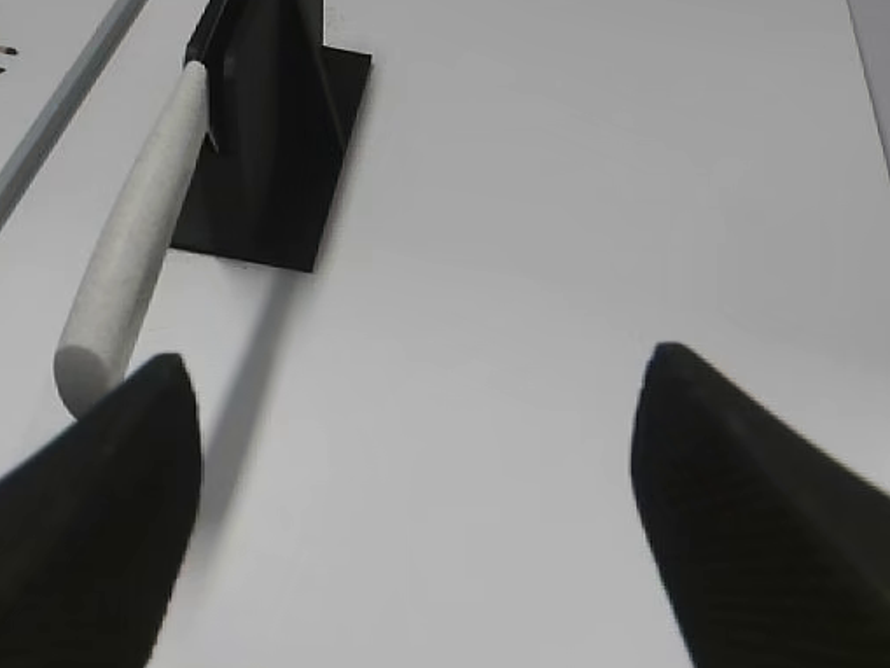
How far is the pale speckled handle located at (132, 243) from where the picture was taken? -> 0.274 metres
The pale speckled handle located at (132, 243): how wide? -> 0.021 metres
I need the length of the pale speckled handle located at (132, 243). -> 0.134 metres
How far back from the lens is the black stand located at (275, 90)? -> 0.400 metres
